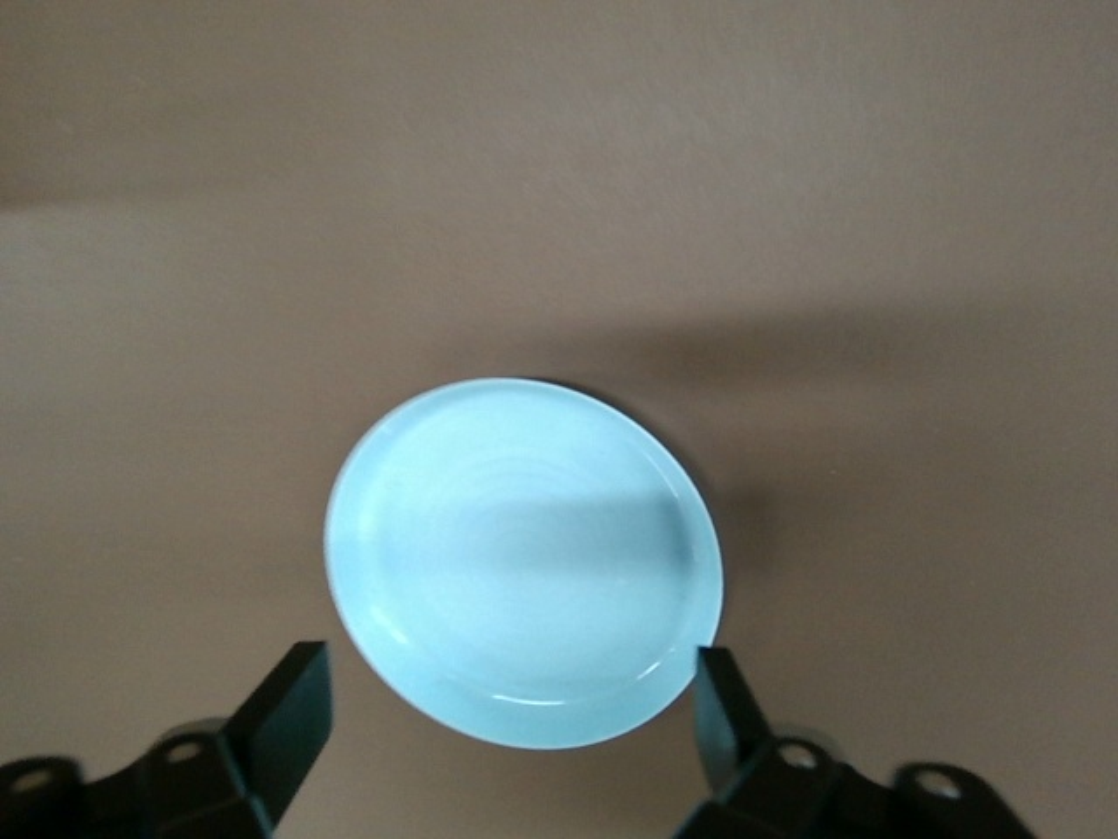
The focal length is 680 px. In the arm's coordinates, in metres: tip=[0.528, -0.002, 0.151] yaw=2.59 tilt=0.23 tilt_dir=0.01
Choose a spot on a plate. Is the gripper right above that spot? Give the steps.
Plate: at (526, 563)
Spot straight below the gripper: (599, 478)
Gap right in the picture ≈ -0.035 m
Gap up in the picture ≈ -0.045 m
Picture right, in the arm's axes = (cos(yaw), sin(yaw)) = (cos(2.59), sin(2.59)) = (-0.852, 0.524)
Picture up, in the arm's axes = (-sin(yaw), cos(yaw)) = (-0.524, -0.852)
Move = gap right × picture right + gap up × picture up = -0.035 × (-0.852, 0.524) + (-0.045) × (-0.524, -0.852) = (0.053, 0.020) m
Target = tip + move = (0.528, -0.002) + (0.053, 0.020) = (0.581, 0.018) m
Distance to move = √(0.053² + 0.020²) = 0.057 m
Lined up (within 0.02 m)? 0.057 ≥ 0.02, so no
